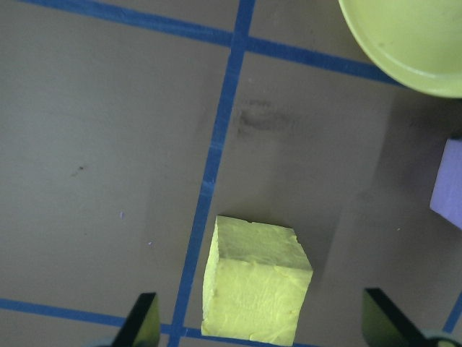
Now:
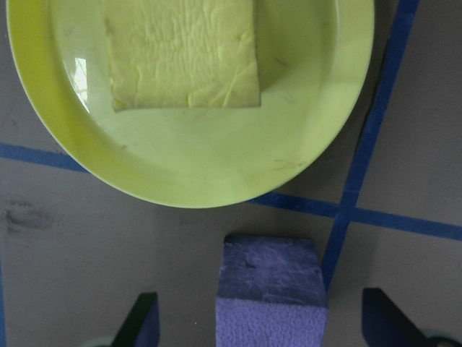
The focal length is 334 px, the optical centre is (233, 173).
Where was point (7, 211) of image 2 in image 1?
[243, 111]
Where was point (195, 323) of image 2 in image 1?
[397, 229]
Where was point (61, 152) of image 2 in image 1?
[317, 49]
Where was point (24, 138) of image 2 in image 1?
[283, 33]
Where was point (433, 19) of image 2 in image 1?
out of view
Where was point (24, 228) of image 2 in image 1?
[256, 130]
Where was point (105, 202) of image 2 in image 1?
[346, 102]
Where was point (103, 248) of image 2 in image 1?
[330, 151]
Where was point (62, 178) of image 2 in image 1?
[310, 77]
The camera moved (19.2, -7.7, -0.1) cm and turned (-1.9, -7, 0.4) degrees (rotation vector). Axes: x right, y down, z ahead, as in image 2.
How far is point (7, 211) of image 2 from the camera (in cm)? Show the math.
Same point in image 1: (243, 111)
Lens distortion: small
Without the rotation = (243, 111) rotated by (1.9, 7, -0.4) degrees = (284, 98)
Shift in x = 284 − 7 = 277 px
Pixels from centre = 284 − 233 = 51 px
Depth = (focal length × move right − pixels from centre × move ahead) / shift = (334 × 19.2 − 51 × (-0.1)) / 277 = (6412.8 − (-5.1)) / 277 = 6417.9 / 277 = 23.2 cm
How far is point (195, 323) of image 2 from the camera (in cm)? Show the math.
Same point in image 1: (397, 229)
Lens distortion: small
Without the rotation = (397, 229) rotated by (1.9, 7, -0.4) degrees = (451, 220)
Shift in x = 451 − 195 = 256 px
Pixels from centre = 451 − 233 = 218 px
Depth = (focal length × move right − pixels from centre × move ahead) / shift = (334 × 19.2 − 218 × (-0.1)) / 256 = (6412.8 − (-21.8)) / 256 = 6434.6 / 256 = 25.1 cm
